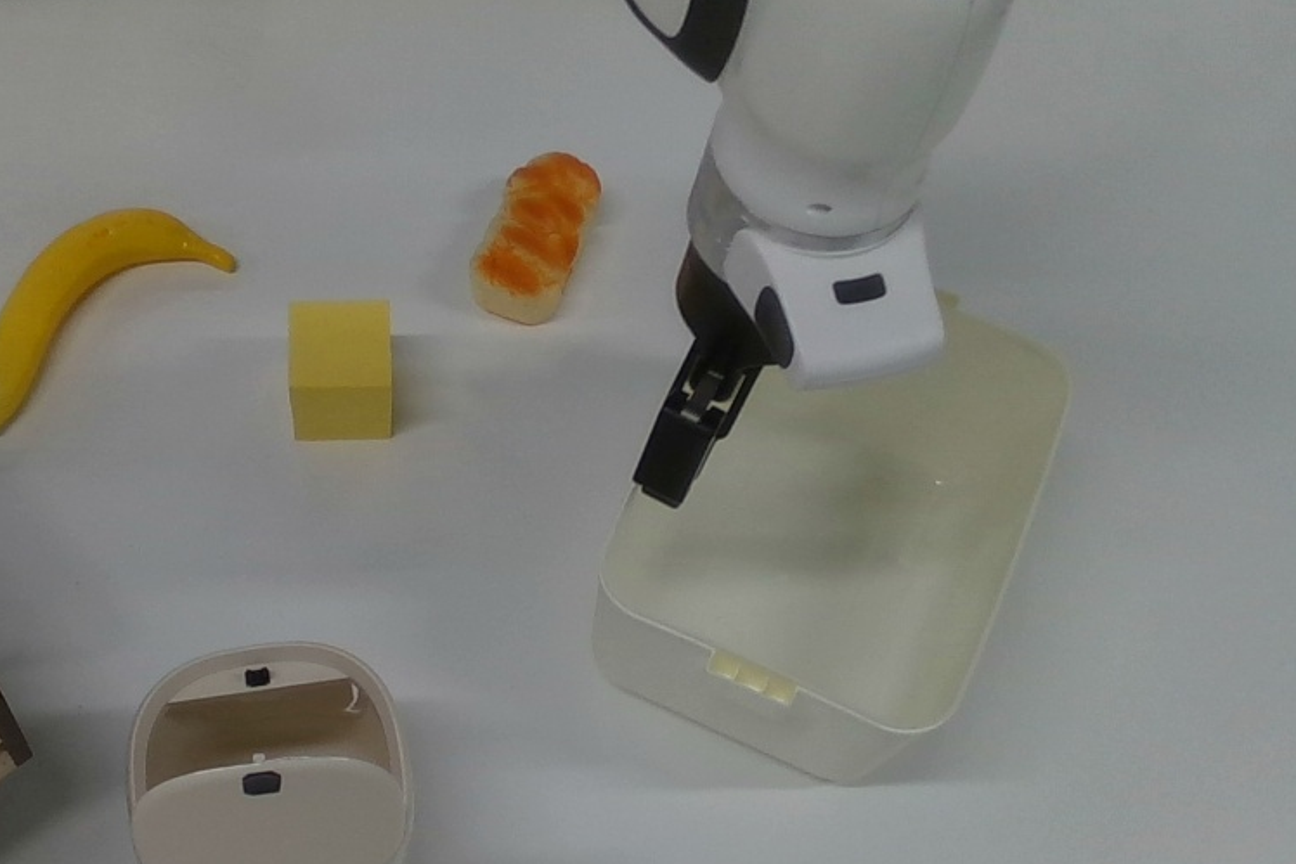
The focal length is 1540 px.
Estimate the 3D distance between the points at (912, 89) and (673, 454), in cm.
22.6
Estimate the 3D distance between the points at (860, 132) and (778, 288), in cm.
7.7
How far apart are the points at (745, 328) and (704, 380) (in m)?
0.042
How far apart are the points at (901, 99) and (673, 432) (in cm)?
20.7
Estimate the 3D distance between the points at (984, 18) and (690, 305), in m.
0.200
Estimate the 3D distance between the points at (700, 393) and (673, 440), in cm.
2.6
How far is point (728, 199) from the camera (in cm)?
61.8
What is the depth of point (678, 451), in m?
0.719
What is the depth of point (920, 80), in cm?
53.2
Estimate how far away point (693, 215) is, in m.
0.652
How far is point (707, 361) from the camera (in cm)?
71.0
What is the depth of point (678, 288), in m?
0.705
